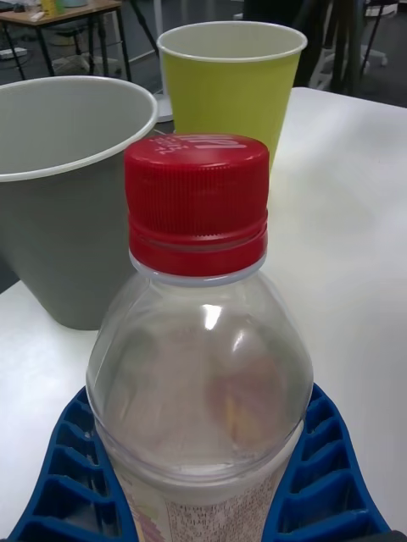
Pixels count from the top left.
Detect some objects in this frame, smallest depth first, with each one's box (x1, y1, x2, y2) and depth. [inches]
1. gray cup: [0, 76, 158, 329]; 15.8 in
2. yellow-green cup: [158, 21, 307, 167]; 16.1 in
3. wooden table: [0, 0, 131, 81]; 87.2 in

